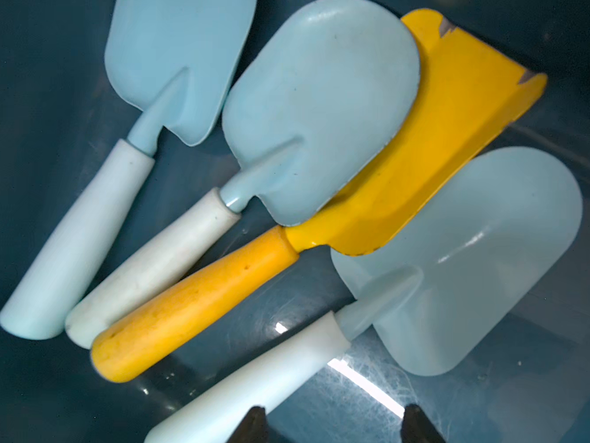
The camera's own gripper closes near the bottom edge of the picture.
### Give the end-effector-frame move to the yellow shovel, all three parts.
right 0.052 meters, up 0.089 meters, forward 0.065 meters

